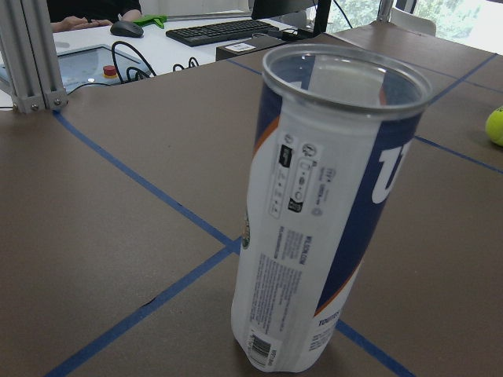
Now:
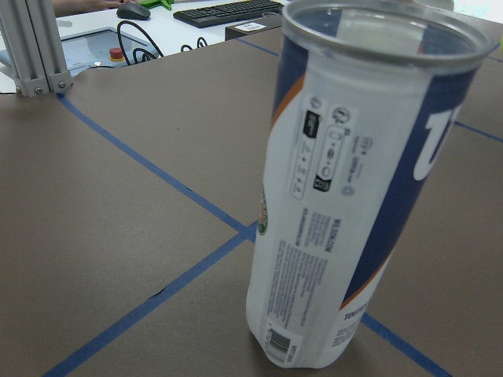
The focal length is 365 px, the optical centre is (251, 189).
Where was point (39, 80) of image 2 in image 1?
[36, 97]
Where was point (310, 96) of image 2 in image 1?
[284, 133]
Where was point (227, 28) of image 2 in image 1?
[218, 48]
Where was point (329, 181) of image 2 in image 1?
[301, 203]
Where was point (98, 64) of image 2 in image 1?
[92, 80]
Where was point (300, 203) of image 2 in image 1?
[277, 222]
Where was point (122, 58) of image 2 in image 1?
[115, 75]
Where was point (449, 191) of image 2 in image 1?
[423, 208]
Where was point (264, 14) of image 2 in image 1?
[254, 35]
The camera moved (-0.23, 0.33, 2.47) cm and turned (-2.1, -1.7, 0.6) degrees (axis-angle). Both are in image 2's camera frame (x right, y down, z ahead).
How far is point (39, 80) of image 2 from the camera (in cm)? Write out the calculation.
Same point in image 1: (36, 97)
Lens distortion: small
With the camera's turn undone = (36, 97) rotated by (2.1, 1.7, -0.6) degrees = (47, 87)
Disparity in x = 47 - 39 = 8 px, too small to triangulate
Depth by eye ≈ 49.0 cm
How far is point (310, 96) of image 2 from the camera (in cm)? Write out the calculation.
Same point in image 1: (284, 133)
Lens distortion: small
With the camera's turn undone = (284, 133) rotated by (2.1, 1.7, -0.6) degrees = (295, 119)
Disparity in y = 119 - 96 = 23 px
Pixels from centre = 119 - 189 = -70 px
Depth = (focal length · move down - pixels from centre · move ahead) / disparity = (365 · 0.33 - (-70) · 2.47) / 23 = (120.45 - (-172.9)) / 23 = 293.35 / 23 = 12.8 cm
